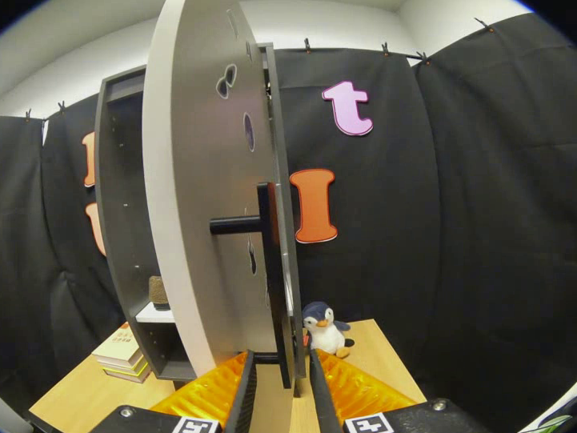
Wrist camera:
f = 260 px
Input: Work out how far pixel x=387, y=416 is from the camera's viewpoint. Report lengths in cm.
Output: It's about 5.5 cm away.
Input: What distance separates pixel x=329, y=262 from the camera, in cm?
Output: It's roughly 87.8 cm from the lens.
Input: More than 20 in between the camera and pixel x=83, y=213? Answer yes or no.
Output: Yes
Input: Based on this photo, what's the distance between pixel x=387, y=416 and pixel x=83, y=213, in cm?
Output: About 111.4 cm, straight-line.
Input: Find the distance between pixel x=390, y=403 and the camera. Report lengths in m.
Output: That's 0.067 m.
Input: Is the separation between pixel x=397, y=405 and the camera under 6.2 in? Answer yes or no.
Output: Yes
